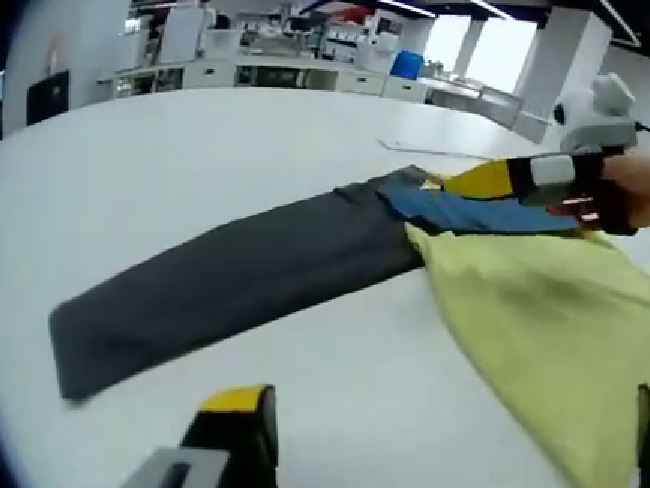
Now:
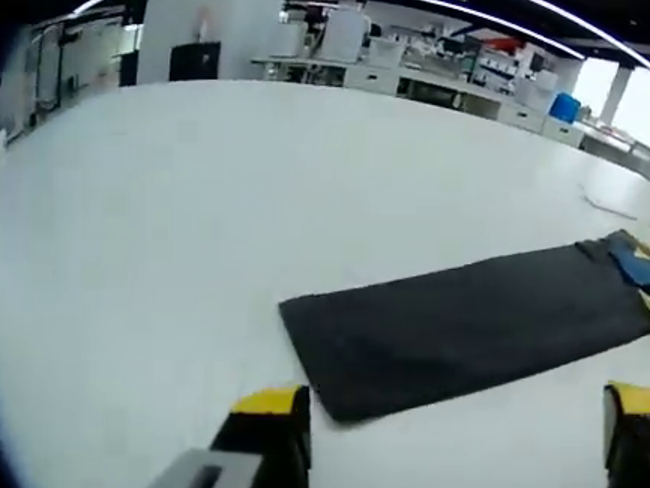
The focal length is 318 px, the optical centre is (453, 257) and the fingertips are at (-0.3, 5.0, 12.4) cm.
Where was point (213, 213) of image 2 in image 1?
out of view
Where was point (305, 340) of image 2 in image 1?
[60, 339]
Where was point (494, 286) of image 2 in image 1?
[218, 251]
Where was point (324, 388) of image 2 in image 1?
[68, 375]
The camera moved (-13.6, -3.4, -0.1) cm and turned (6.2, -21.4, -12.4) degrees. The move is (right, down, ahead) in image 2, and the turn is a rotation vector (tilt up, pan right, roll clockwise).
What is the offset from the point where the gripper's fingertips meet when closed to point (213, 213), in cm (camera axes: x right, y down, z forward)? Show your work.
In image 1: out of view, so can't triangulate
Depth by eye ≈ 22.6 cm
Right of the camera ≈ -21.8 cm
Down from the camera ≈ -3.9 cm
Offset = (right, down, depth) − fingertips = (-21.8, -3.9, 22.6) − (-0.3, 5.0, 12.4) = (-21.5, -8.9, 10.2) cm
Between the fingers? no
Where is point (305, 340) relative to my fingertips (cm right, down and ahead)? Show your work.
In image 1: (60, 339)
Lens distortion: too large to triangulate
Depth by eye ≈ 16.6 cm
Right of the camera ≈ -8.6 cm
Down from the camera ≈ 4.8 cm
Offset = (right, down, depth) − fingertips = (-8.6, 4.8, 16.6) − (-0.3, 5.0, 12.4) = (-8.3, -0.2, 4.2) cm
Between the fingers? no
